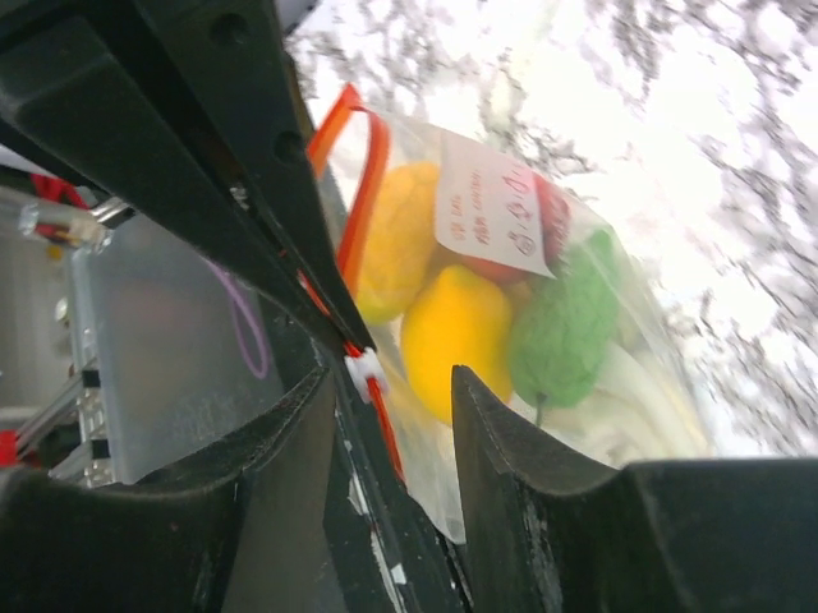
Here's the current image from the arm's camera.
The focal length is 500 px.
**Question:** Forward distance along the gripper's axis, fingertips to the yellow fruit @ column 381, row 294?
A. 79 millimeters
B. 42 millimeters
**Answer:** A. 79 millimeters

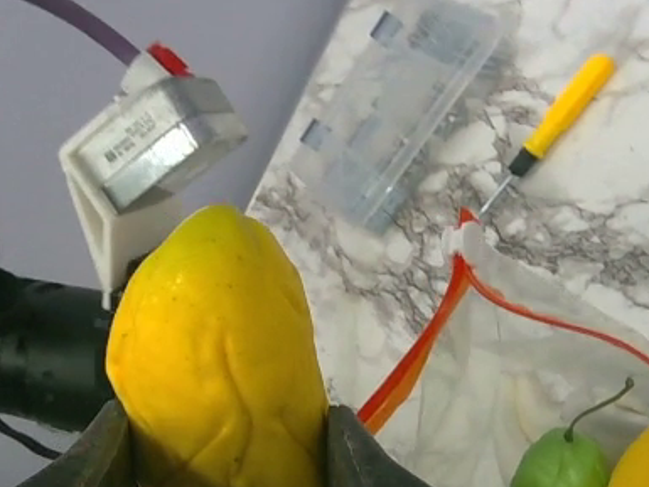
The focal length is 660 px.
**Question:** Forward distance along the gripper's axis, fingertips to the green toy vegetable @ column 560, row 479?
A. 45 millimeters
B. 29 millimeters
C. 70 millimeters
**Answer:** A. 45 millimeters

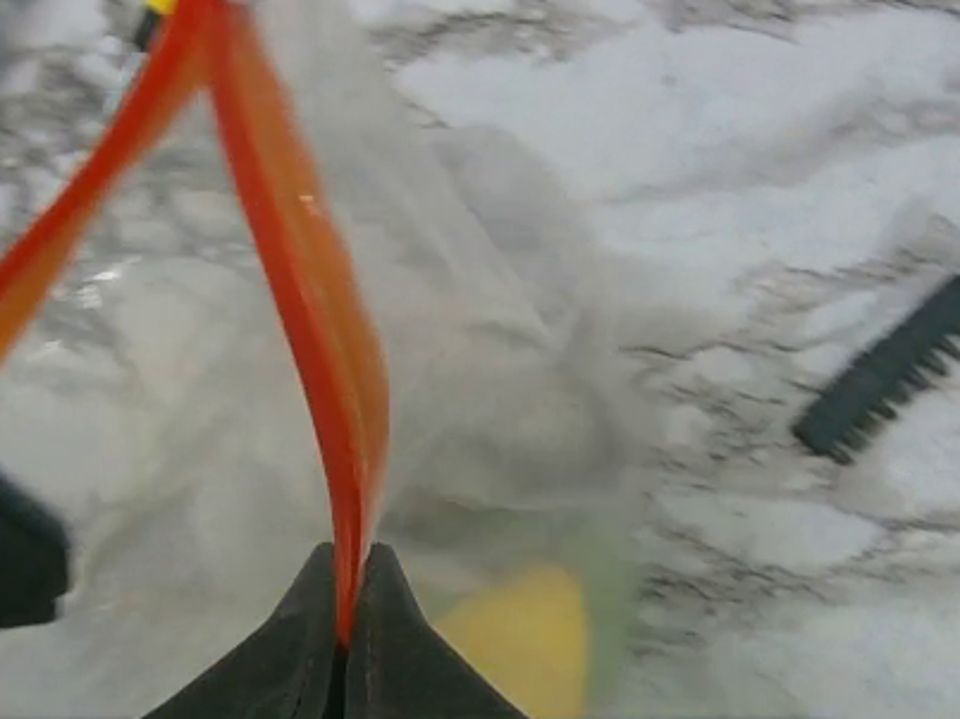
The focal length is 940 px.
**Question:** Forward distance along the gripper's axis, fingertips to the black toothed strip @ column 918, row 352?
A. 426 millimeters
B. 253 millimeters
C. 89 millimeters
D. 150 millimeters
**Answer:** D. 150 millimeters

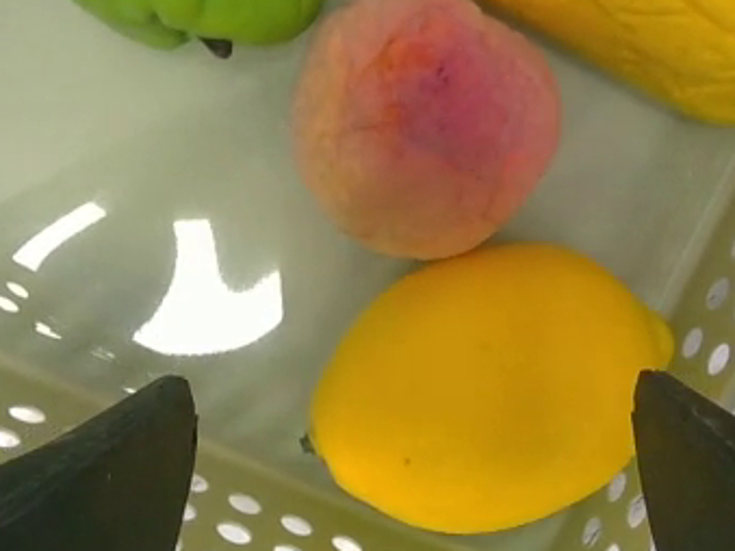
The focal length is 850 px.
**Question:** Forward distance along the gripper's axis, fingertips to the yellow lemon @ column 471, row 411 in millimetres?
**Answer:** 15 millimeters

